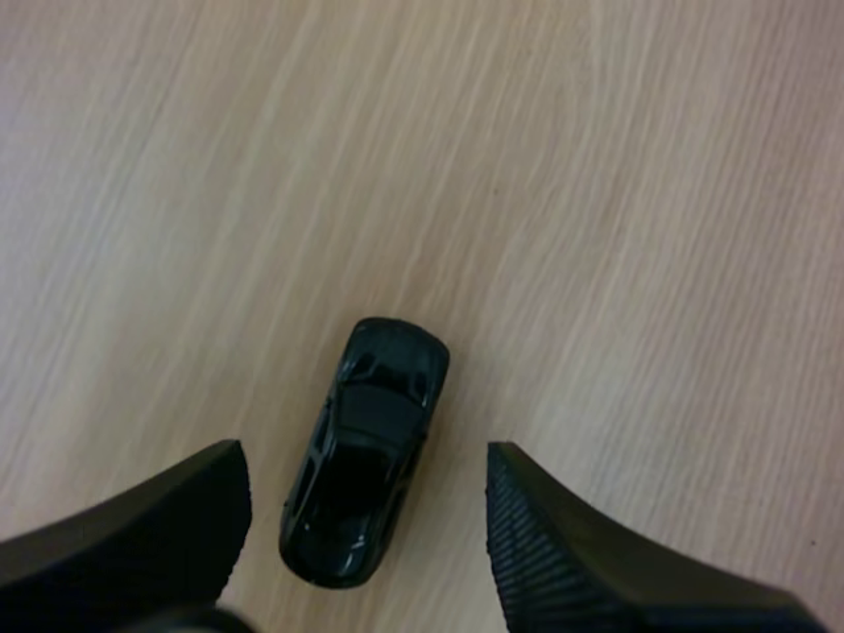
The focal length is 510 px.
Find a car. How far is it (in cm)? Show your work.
Position in the image: (367, 455)
Edges: (315, 585), (407, 324)
Size in the image = sqrt((407 - 315)^2 + (585 - 324)^2) = 277 px
True size ≈ 6.8 cm
Depth = focal length * true size / size in the image = 510 * 6.8 / 277 = 12.5 cm
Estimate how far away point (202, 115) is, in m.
0.145
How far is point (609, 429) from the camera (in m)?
0.149
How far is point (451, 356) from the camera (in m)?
0.147
